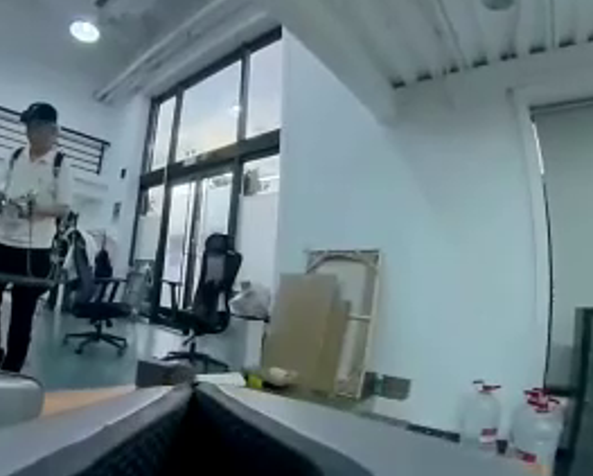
How far away from the viewer does the spot at (82, 244) sit, in feet? Leave out the unit. Answer: 9.5
Let me know the depth of the spot at (479, 116). [feet] Leave out the unit. Answer: 8.7
please estimate depth for the spot at (244, 346)
[feet] Leave out the unit. Answer: 9.5
which one closer to camera, the spot at (382, 296) or the spot at (296, 267)? Answer: spot at (382, 296)
How far into the scene is the spot at (409, 199), counting from the camera, in feet? Leave out the unit. Answer: 9.5
Depth estimate for the spot at (400, 165), please. [feet] Leave out the unit. Answer: 9.8
Estimate, in the real 3D scene, the distance from the spot at (409, 199) to the spot at (479, 116). [feet] Leave out the unit. Answer: 2.9
Measure the spot at (382, 296) to the spot at (296, 267), straight line. [feet] Leave out the unit. Answer: 2.9
